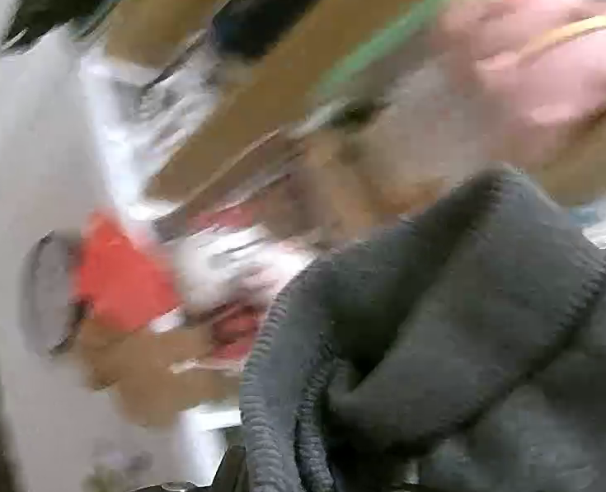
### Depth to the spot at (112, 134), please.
Roughly 851mm.

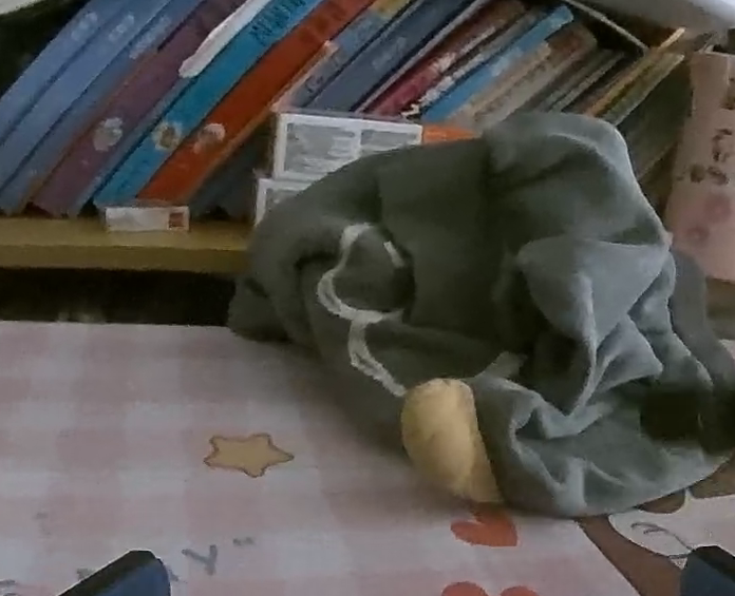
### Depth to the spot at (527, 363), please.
Roughly 327mm.

